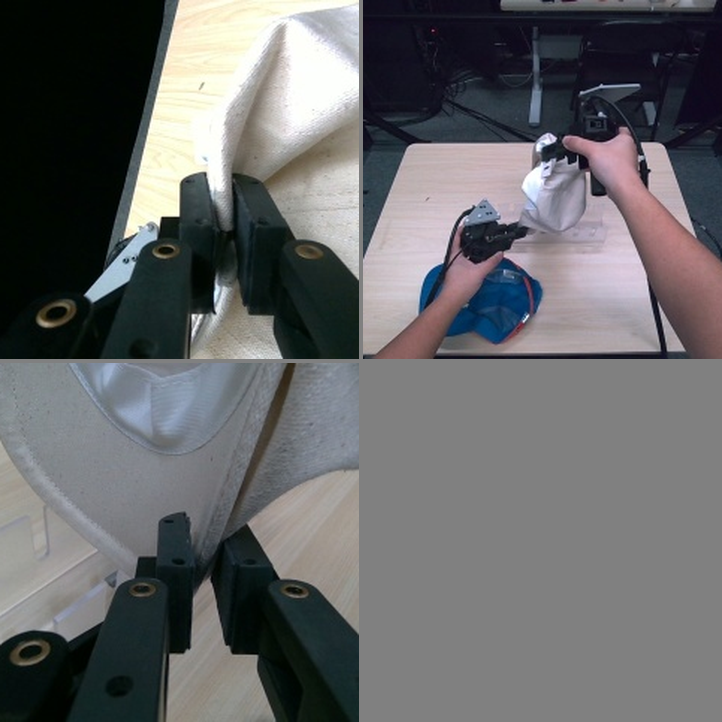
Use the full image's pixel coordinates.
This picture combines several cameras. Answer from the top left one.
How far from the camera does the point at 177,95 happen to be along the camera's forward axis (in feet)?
1.818

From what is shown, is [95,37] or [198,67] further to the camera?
[95,37]

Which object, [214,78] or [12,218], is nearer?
[214,78]

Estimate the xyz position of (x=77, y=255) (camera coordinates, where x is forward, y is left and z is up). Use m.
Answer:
(1.153, 0.358, -0.265)

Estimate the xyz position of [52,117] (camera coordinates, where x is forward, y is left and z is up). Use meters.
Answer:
(0.975, 0.373, 0.184)

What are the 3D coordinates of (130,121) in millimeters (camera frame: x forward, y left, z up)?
(1174, 173, 207)

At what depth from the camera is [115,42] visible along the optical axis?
1073 millimetres

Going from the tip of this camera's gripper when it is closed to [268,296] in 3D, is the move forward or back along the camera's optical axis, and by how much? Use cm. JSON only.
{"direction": "back", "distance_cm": 3.2}

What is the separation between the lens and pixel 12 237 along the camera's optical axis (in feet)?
3.219

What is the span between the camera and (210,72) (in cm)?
50.8

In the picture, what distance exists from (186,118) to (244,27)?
0.162 metres

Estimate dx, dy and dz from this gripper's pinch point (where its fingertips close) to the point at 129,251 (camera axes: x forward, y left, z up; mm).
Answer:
(128, 49, -47)

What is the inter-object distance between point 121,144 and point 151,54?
347mm

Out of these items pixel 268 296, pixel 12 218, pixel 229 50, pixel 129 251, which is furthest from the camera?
pixel 12 218

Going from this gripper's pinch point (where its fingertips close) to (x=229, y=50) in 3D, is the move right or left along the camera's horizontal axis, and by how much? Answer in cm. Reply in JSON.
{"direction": "right", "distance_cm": 6.3}

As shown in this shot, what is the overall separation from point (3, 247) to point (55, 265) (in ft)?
0.637

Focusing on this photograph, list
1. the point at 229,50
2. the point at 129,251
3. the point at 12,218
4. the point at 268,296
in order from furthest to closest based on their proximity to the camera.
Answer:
the point at 12,218
the point at 229,50
the point at 129,251
the point at 268,296

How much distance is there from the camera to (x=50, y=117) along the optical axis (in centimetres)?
96.8

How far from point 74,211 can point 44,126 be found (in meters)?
0.300

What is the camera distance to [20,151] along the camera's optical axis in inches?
36.74

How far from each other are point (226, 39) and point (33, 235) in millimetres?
843

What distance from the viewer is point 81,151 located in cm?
106.3

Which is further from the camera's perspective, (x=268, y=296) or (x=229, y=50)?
(x=229, y=50)

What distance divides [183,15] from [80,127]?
0.587m

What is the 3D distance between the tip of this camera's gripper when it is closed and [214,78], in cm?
42.2

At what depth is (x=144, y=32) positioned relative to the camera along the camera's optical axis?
45.28 inches

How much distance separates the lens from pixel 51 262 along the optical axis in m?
1.095
